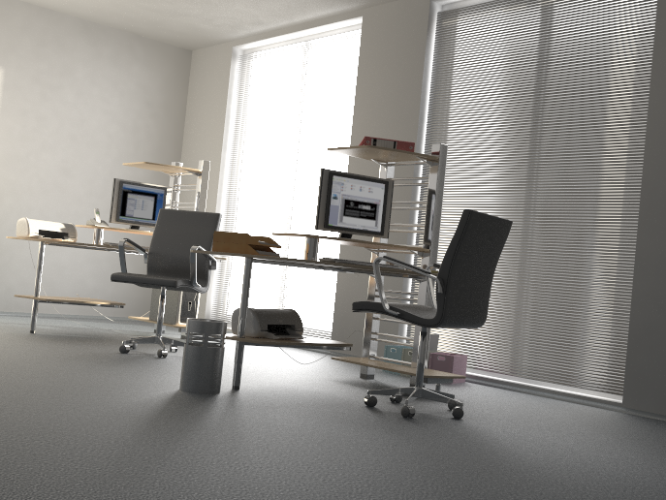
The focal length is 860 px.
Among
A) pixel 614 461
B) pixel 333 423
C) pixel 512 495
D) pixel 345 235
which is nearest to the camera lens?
pixel 512 495

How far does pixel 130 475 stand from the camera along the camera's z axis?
2.61 meters

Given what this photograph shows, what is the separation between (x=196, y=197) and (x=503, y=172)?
2797 mm

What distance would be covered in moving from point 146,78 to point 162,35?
0.49 m

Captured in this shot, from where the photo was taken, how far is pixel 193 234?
6375 mm

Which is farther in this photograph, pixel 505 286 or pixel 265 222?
pixel 265 222

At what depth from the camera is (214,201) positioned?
8943 mm

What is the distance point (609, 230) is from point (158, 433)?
338 centimetres

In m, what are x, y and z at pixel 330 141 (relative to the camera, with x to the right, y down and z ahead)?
(-0.02, -0.97, 7.75)

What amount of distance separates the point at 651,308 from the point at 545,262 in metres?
0.90

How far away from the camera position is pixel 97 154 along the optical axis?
29.2ft

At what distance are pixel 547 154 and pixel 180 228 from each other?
271 cm

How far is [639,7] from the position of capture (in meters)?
5.46

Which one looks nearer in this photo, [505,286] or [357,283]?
[505,286]

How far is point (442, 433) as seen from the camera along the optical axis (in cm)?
384

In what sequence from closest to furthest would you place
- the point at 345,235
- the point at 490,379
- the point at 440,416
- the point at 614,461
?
the point at 614,461, the point at 440,416, the point at 345,235, the point at 490,379

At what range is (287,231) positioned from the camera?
8.07 m

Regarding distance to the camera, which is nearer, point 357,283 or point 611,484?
point 611,484

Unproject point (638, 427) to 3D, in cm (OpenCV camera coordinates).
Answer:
(166, 96, 457)

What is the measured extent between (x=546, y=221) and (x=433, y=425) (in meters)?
2.32

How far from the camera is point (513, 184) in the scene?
6.10 meters

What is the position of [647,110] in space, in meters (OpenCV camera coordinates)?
(1.99, -0.88, 5.34)

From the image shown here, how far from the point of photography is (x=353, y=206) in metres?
5.34
